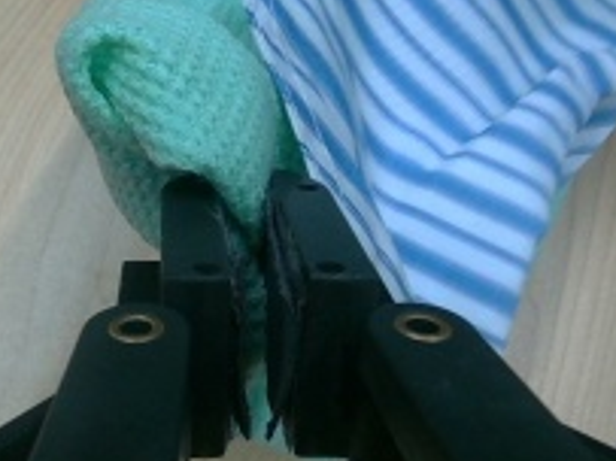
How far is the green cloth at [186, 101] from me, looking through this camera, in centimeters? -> 9.8 cm
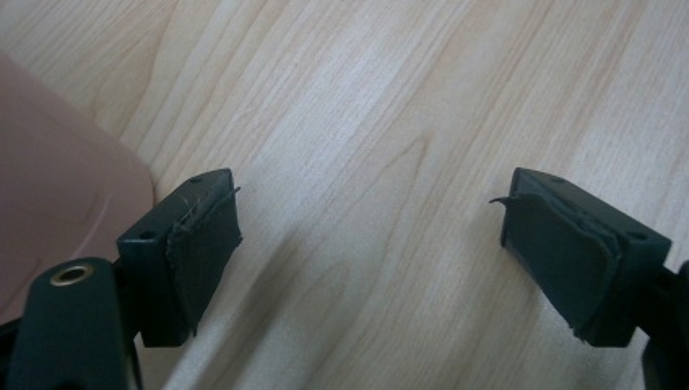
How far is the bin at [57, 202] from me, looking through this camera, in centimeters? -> 8.5 cm
